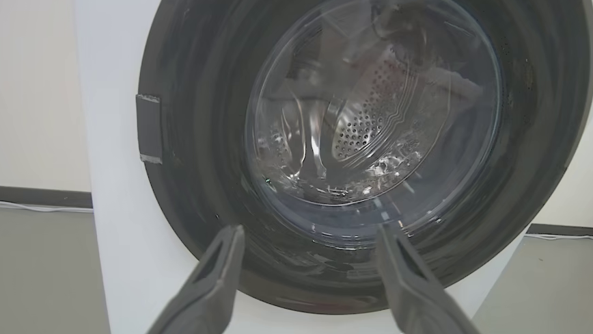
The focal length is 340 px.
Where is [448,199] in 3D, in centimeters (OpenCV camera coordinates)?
(20.1, 4.3, 42.5)

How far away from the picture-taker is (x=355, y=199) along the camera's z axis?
44.0 cm

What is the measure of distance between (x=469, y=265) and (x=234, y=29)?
16.13 inches

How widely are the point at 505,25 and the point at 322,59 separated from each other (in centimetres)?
18.7

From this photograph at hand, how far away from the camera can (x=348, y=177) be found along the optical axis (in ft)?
1.404

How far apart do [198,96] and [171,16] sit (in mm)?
67

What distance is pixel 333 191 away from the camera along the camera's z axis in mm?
430

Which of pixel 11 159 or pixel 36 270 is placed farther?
pixel 11 159

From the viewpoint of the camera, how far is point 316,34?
0.325 m

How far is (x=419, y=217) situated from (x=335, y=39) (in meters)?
0.251

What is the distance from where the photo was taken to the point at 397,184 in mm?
439

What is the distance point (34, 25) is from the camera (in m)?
0.779

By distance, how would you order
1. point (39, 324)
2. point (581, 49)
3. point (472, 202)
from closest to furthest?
point (581, 49), point (472, 202), point (39, 324)

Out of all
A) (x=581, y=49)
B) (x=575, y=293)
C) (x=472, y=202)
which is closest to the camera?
(x=581, y=49)

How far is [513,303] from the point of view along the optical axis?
30.98 inches

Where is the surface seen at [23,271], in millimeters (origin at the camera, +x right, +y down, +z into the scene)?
(-583, 223, 701)

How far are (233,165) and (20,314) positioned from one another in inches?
22.97

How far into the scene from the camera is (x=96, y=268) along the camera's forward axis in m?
0.729

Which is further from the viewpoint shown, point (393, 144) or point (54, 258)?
point (54, 258)

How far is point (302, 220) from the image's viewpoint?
1.367ft

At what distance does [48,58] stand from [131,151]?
27.12 inches

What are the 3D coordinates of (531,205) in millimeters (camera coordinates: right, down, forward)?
(302, 49, 402)
